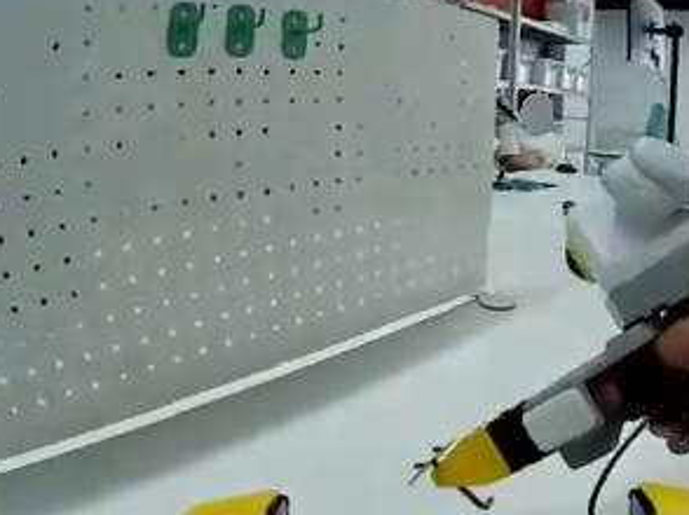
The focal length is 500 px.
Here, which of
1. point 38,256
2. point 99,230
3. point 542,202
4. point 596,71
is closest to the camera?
point 38,256

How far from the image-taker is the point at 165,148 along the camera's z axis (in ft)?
1.194

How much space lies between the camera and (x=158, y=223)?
0.374 m

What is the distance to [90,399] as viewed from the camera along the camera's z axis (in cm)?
36.2

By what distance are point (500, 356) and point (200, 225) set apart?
32.1cm

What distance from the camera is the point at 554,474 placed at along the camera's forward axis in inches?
12.23

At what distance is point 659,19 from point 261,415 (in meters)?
2.419

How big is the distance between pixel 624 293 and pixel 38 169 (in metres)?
0.370

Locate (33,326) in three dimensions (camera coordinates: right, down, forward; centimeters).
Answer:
(-24.2, 5.0, 32.4)

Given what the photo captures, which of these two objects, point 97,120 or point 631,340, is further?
point 97,120

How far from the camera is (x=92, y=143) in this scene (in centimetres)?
32.7

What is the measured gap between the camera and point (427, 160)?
0.537 m

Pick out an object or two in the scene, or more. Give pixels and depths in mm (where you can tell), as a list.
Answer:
- white counter [371,464]: 344 mm
- hook assembly [476,499]
- pegboard mounting plate [158,218]: 374 mm

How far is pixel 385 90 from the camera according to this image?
479 mm

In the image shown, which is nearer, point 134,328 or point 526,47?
point 134,328

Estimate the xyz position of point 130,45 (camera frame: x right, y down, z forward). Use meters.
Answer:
(-0.168, -0.155, 0.324)

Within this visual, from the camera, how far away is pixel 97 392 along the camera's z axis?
14.38 inches

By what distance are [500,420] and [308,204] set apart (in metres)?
0.296
